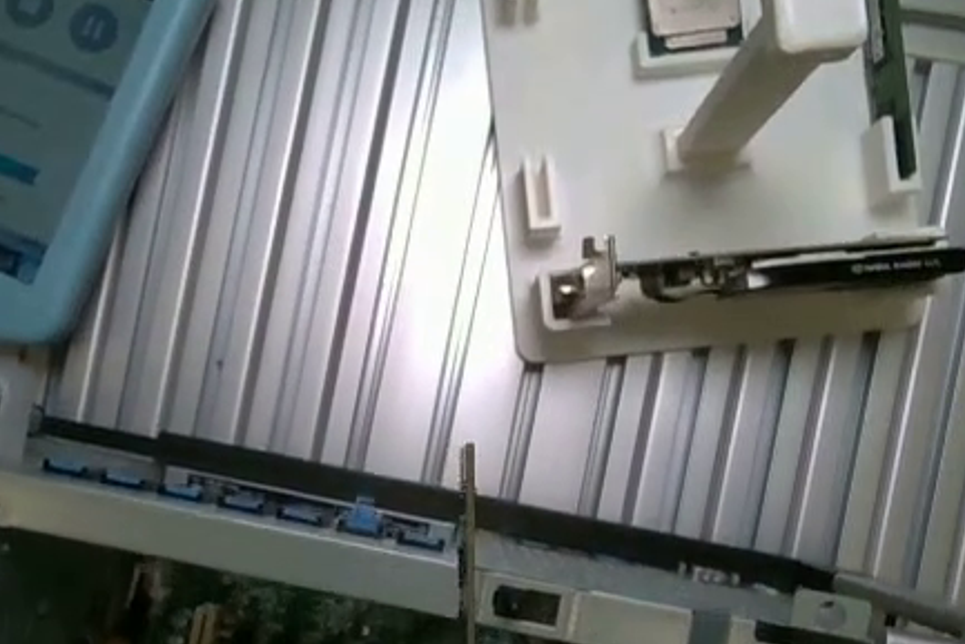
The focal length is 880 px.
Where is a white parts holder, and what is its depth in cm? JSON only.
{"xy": [705, 128], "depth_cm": 38.4}
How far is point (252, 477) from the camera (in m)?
0.427
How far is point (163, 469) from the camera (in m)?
0.429
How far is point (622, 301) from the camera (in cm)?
41.3
